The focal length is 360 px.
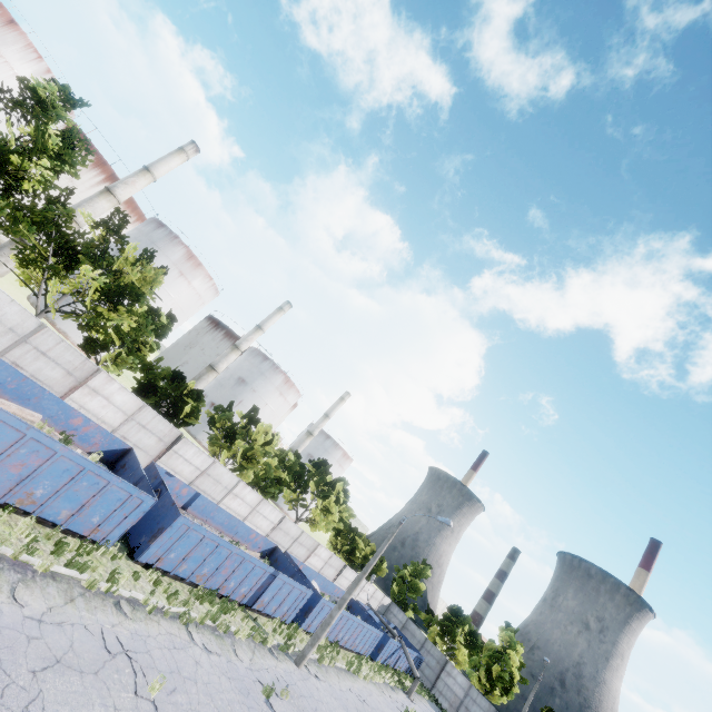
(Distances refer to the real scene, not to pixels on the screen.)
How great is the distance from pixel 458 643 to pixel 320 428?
39.4 m

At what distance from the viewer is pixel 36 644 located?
7.96m

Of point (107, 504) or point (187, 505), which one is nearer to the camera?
point (107, 504)

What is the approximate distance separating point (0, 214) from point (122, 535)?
14.9m

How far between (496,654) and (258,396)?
45.4 m

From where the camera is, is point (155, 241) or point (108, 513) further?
point (155, 241)

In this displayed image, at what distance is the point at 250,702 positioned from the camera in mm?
12406

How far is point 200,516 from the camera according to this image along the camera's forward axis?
19.9 m

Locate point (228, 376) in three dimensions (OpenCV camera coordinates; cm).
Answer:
(-2148, 347, 6003)

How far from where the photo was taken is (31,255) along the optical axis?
61.2 ft

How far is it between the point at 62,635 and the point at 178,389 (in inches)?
654

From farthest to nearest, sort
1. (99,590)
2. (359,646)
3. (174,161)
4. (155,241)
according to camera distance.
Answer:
(155,241), (174,161), (359,646), (99,590)

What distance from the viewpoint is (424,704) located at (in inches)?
1276

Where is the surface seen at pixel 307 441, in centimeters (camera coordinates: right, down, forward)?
(-943, 1658, 6938)

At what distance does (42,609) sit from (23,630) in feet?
2.88

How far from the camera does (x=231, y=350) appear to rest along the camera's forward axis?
181 ft

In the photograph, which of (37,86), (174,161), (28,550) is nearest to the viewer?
(28,550)

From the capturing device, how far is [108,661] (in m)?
9.12

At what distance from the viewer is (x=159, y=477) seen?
1630cm

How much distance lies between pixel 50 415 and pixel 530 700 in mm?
46485

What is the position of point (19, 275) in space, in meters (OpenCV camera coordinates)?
(-16.63, -3.99, 17.59)

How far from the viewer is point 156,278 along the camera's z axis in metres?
20.3
